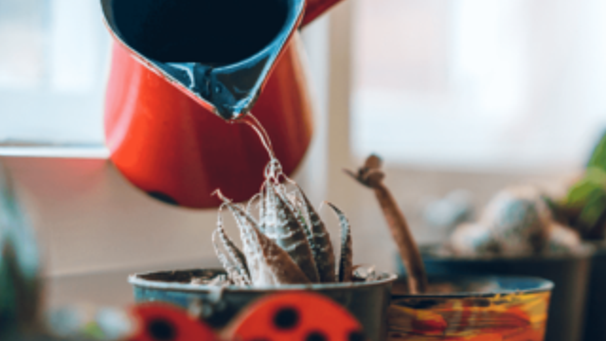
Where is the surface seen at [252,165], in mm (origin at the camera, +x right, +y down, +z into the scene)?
(-28, -2, 617)

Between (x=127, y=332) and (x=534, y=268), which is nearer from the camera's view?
(x=127, y=332)

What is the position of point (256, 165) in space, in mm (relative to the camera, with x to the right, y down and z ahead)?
(-26, -2, 618)

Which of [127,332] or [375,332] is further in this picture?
[375,332]

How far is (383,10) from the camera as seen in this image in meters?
1.34

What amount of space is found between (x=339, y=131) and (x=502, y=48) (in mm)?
720

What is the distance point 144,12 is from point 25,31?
8.8 inches

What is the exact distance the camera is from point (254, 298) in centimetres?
46

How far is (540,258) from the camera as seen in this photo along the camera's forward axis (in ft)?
2.16

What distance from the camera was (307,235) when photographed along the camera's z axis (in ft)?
1.71

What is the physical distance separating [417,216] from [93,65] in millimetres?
387

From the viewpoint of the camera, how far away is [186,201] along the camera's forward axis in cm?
64

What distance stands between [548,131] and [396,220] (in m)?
1.06

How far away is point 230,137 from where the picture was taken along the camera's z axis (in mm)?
598

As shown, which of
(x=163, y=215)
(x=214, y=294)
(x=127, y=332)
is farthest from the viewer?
(x=163, y=215)

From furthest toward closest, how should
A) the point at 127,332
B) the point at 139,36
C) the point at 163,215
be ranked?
the point at 163,215
the point at 139,36
the point at 127,332

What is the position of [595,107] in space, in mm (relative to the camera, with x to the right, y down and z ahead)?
(484, -107, 1692)

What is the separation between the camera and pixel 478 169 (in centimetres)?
121

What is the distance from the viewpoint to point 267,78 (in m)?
0.59

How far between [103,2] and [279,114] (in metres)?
0.12

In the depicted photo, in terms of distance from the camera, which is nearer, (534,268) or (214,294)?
(214,294)

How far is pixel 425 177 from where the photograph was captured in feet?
3.54

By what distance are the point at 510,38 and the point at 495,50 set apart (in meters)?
0.03
